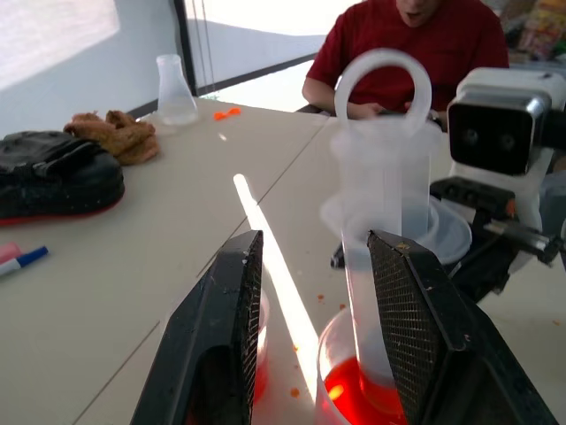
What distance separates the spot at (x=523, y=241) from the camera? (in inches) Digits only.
6.4
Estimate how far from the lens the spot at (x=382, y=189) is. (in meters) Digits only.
0.123
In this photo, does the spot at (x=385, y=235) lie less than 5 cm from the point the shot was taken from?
no
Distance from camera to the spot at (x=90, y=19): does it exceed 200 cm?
no
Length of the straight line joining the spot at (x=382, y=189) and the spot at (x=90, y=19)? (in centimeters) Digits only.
97.4
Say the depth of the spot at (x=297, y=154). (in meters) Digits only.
0.629
